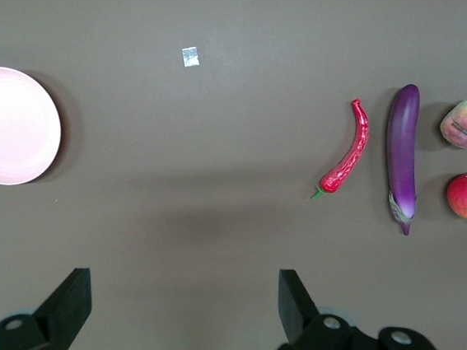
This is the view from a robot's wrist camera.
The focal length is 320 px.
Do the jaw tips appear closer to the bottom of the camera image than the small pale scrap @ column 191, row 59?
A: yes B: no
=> A
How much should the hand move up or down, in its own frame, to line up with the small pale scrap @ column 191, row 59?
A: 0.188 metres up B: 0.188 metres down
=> A
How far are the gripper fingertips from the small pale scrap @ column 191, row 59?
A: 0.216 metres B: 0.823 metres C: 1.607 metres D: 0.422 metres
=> D
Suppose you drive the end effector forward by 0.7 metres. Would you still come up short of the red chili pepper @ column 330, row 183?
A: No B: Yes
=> A
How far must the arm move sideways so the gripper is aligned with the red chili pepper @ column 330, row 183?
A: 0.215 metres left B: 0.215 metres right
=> B
